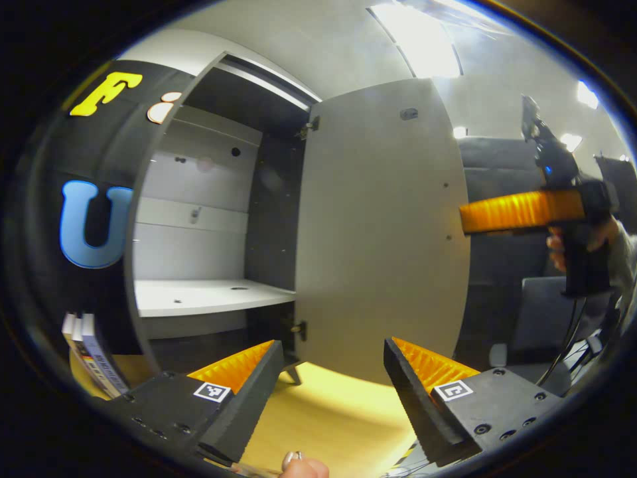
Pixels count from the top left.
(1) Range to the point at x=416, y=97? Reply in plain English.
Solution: The camera's distance to the point at x=416, y=97 comes out to 0.320 metres.
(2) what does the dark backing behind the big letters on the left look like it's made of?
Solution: black fabric, by the look of it
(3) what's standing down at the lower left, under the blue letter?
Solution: a few upright books
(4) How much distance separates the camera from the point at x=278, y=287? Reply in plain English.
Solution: The depth of the point at x=278, y=287 is 0.539 metres.
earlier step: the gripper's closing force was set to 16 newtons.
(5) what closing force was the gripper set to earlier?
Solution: it was set to 16 newtons.
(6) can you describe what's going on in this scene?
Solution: a gripper with two orange-padded jaws is facing an open, empty-looking cabinet with a shelf inside. big letters hang on a dark surface to the left, and someone on the right is holding another device with an orange part. there are bright ceiling lights overhead.
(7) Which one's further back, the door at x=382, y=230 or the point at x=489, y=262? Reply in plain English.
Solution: Of the door at x=382, y=230 and the point at x=489, y=262, the one sitting further away is the point at x=489, y=262.
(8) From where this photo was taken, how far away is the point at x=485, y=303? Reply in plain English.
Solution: The point at x=485, y=303 sits 0.947 metres from the camera.
